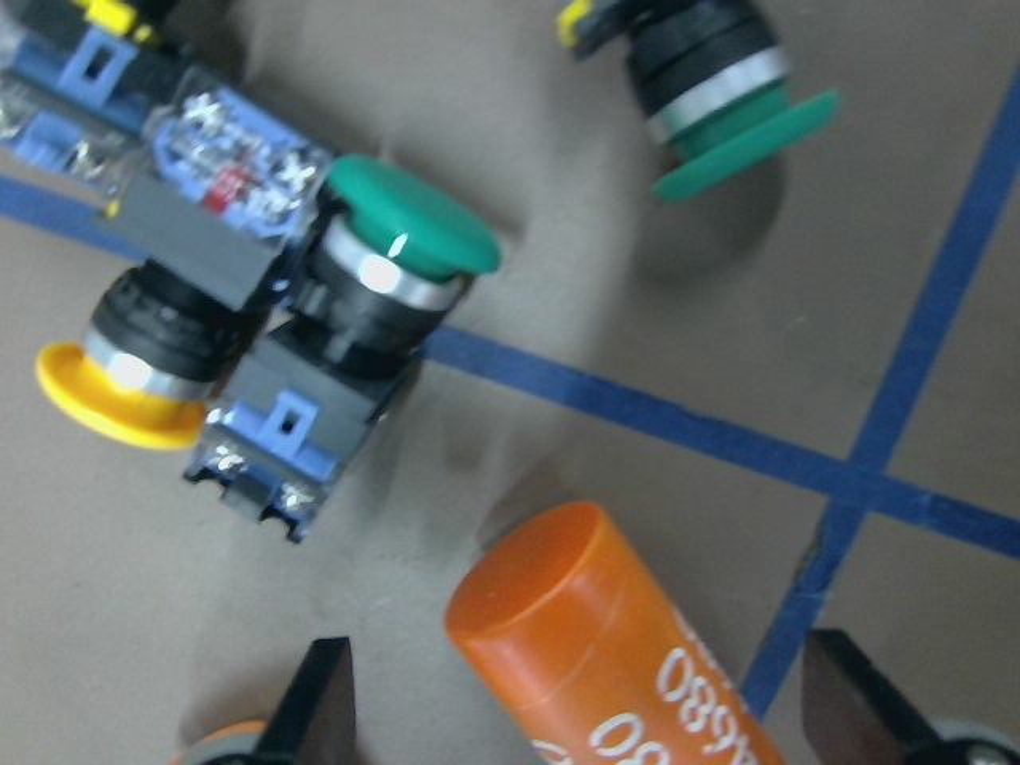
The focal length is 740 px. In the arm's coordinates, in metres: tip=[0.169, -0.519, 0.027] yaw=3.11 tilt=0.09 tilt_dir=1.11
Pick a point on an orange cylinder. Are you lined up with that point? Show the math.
Orange cylinder: pixel (564, 622)
Going straight down, the gripper lands at: (571, 650)
Gap right in the picture ≈ -0.001 m
Gap up in the picture ≈ 0.008 m
Picture right, in the arm's axes = (cos(yaw), sin(yaw)) = (cos(3.11), sin(3.11)) = (-1.000, 0.032)
Picture up, in the arm's axes = (-sin(yaw), cos(yaw)) = (-0.032, -1.000)
Move = gap right · picture right + gap up · picture up = -0.001 · (-1.000, 0.032) + 0.008 · (-0.032, -1.000) = (0.001, -0.008) m
Goal = tip + move = (0.169, -0.519) + (0.001, -0.008) = (0.170, -0.527) m
Length of the move = √(0.001² + (-0.008)²) = 0.008 m
Lined up (within 0.02 m)? 0.008 < 0.02, so yes
